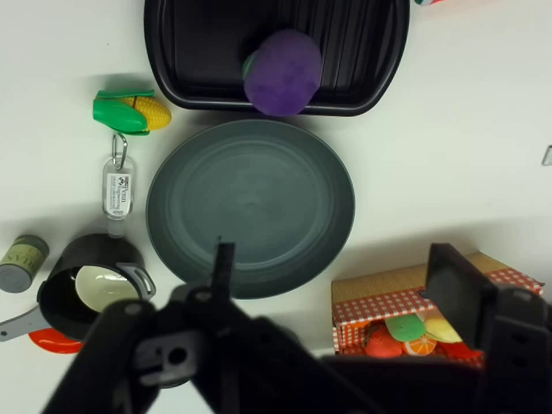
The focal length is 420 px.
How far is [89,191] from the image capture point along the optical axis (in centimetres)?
49.9

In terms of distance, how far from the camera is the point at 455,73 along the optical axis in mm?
484

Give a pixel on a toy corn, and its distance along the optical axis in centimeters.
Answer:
[134, 111], 42.3 centimeters

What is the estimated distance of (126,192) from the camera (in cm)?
48.8

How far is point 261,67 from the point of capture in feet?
1.230

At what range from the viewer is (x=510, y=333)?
9.9cm

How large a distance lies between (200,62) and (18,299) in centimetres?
41.5

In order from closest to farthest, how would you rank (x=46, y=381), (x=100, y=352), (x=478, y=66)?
(x=100, y=352) < (x=478, y=66) < (x=46, y=381)

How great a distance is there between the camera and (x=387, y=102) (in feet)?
1.608

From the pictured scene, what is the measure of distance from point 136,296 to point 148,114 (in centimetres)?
23.4

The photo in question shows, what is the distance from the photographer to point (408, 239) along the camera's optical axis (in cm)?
59.6

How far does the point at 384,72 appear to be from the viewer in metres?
0.454

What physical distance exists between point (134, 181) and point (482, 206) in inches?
17.90

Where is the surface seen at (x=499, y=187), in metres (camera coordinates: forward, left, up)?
(0.570, -0.291, 0.025)

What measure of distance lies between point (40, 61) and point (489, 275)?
0.587 m

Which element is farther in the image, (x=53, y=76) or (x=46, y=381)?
(x=46, y=381)

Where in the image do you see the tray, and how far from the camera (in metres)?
[217, 57], 0.439 metres

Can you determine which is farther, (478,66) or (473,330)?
(478,66)

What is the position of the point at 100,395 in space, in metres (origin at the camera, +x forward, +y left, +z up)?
(0.081, 0.035, -0.037)
